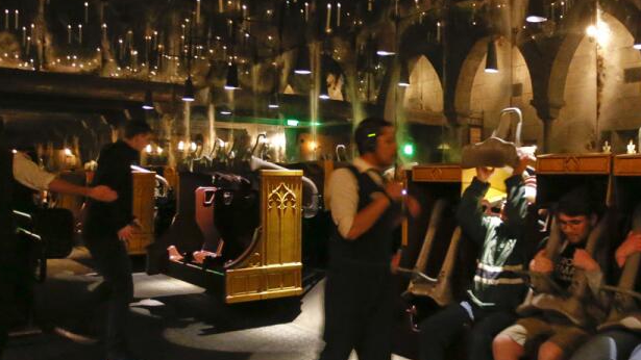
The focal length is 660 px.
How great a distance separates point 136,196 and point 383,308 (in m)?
6.78

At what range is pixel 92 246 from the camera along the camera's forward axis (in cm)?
486

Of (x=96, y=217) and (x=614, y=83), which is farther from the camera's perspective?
(x=614, y=83)

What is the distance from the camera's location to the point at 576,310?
10.3 ft

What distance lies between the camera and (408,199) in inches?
151

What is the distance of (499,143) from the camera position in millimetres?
3844

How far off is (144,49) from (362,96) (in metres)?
10.5

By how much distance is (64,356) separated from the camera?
17.6 ft

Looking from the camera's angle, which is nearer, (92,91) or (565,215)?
(565,215)

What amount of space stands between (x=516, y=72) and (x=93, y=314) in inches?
303

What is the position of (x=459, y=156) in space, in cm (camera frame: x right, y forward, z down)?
(241, 1119, -41)

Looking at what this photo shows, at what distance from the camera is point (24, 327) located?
6286mm

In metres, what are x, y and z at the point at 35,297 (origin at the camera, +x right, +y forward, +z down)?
(-3.20, 8.07, 1.36)

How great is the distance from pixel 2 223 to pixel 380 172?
2.77 metres

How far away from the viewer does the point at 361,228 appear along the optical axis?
10.0 feet

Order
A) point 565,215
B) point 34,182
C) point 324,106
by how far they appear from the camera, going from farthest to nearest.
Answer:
point 324,106 > point 34,182 > point 565,215

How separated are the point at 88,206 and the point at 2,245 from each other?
56 cm

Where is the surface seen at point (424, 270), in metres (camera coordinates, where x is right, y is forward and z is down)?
(0.74, 4.58, 0.64)

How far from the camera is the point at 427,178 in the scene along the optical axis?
4626 mm

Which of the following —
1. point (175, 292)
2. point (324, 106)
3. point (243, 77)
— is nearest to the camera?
point (175, 292)

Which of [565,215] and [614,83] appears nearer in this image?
[565,215]

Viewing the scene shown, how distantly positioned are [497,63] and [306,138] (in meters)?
6.97

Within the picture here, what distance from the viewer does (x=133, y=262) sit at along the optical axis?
1018 centimetres
